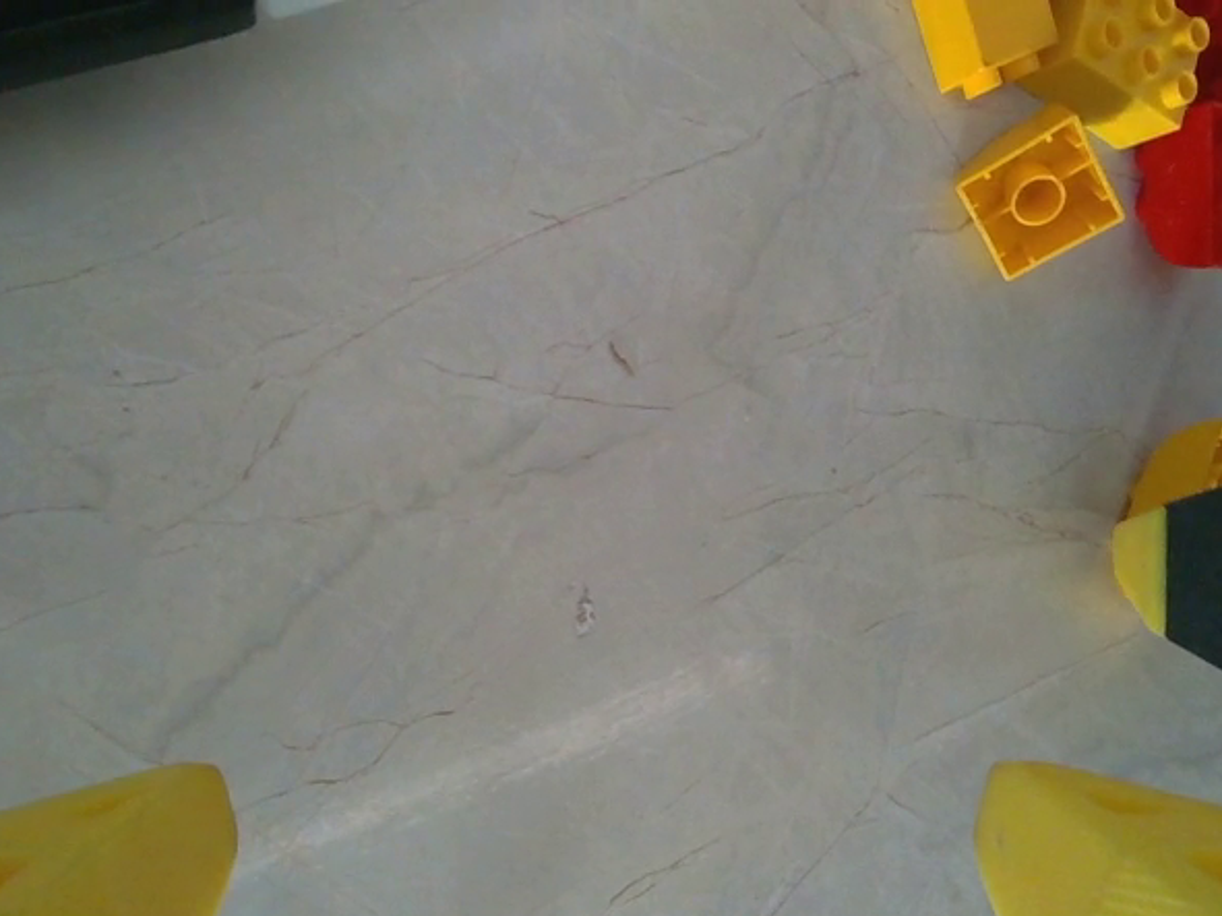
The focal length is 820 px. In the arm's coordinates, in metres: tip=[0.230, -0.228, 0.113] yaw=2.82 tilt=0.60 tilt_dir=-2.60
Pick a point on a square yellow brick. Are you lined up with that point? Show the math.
Square yellow brick: pixel (1034, 191)
Where the gripper would land if lowered straight down: (428, 654)
Gap right in the image ~ 0.161 m
Gap up in the image ~ 0.118 m
Image right, in the arm's axes = (cos(yaw), sin(yaw)) = (cos(2.82), sin(2.82)) = (-0.949, 0.316)
Image up, in the arm's axes = (-sin(yaw), cos(yaw)) = (-0.316, -0.949)
Move = gap right * image right + gap up * image up = 0.161 * (-0.949, 0.316) + 0.118 * (-0.316, -0.949) = (-0.190, -0.061) m
Goal = tip + move = (0.230, -0.228) + (-0.190, -0.061) = (0.040, -0.289) m
Distance to move = sqrt((-0.190)**2 + (-0.061)**2) = 0.200 m
Lined up (within 0.02 m)? 0.200 >= 0.02, so no
